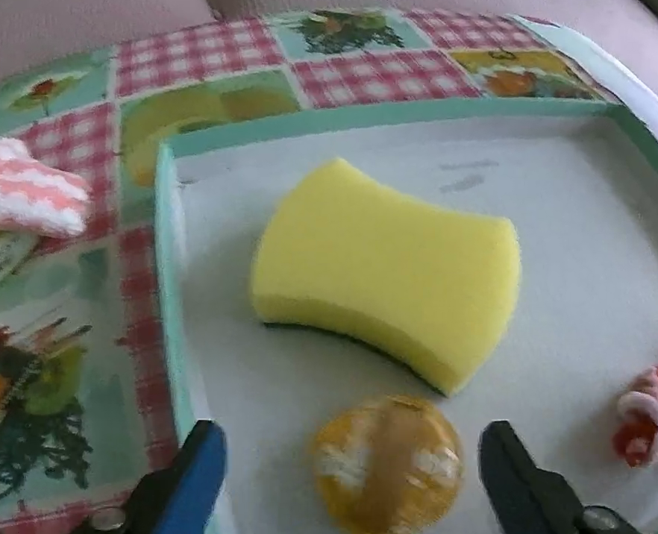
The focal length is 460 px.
Looking through the camera, the surface at (580,420) is about 162 mm away.
From the viewpoint of this photo, the surface at (152,382) is 169 mm away.
In the comparison between the surface at (264,248) and the surface at (385,471), the closer to the camera is the surface at (385,471).
The depth of the surface at (62,369) exceeds that of the surface at (48,512) by 35 mm.
Measured in 3D, the distance from the surface at (48,512) to the surface at (62,369) is 61 mm.
The surface at (166,412) appears at a camera distance of 163 mm.
